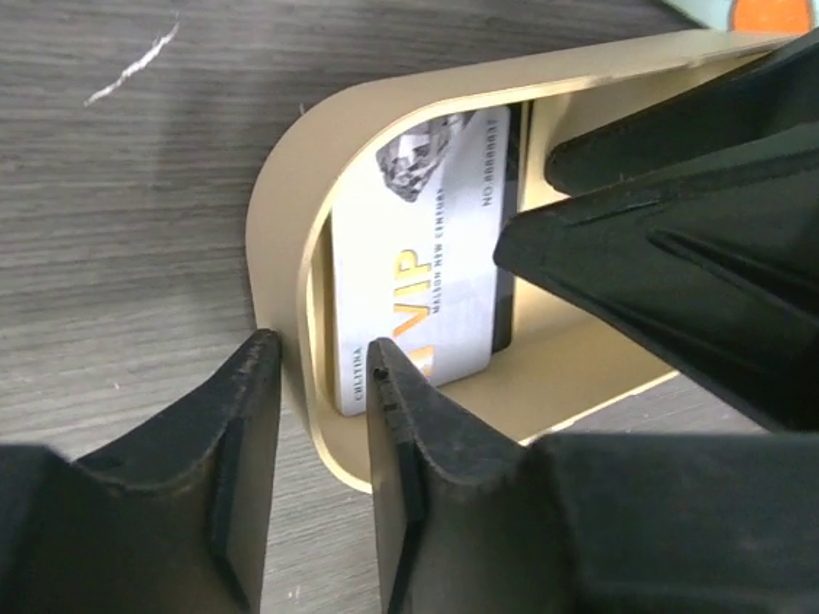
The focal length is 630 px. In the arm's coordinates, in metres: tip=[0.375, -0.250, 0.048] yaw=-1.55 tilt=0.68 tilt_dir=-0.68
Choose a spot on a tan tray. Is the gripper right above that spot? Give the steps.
Tan tray: at (568, 367)
Going straight down, the gripper lands at: (272, 300)
Gap right in the picture ≈ 0.089 m
Gap up in the picture ≈ -0.032 m
Picture right, in the arm's axes = (cos(yaw), sin(yaw)) = (cos(-1.55), sin(-1.55)) = (0.021, -1.000)
Picture up, in the arm's axes = (-sin(yaw), cos(yaw)) = (1.000, 0.021)
Move = gap right * picture right + gap up * picture up = 0.089 * (0.021, -1.000) + (-0.032) * (1.000, 0.021) = (-0.030, -0.090) m
Goal = tip + move = (0.375, -0.250) + (-0.030, -0.090) = (0.345, -0.340) m
Length of the move = sqrt((-0.030)^2 + (-0.090)^2) = 0.095 m
Lined up (within 0.02 m)? 0.095 >= 0.02, so no
